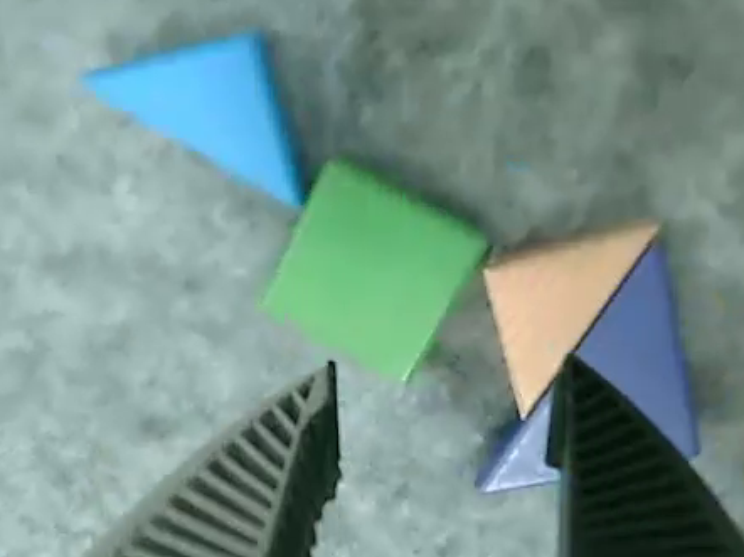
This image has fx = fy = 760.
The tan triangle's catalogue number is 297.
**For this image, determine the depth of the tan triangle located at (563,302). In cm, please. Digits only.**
14.6

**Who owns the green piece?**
I can't tell from the photo who owns it.

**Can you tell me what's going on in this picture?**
A gripper's two dark, ridged fingers reach over a mottled grey surface where a few flat, colourful geometric pieces are lying.

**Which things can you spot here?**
A light blue triangle, a green square, a tan triangle, a dark blue triangle and two dark gripper fingers.

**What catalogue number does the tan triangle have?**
It's number 297.

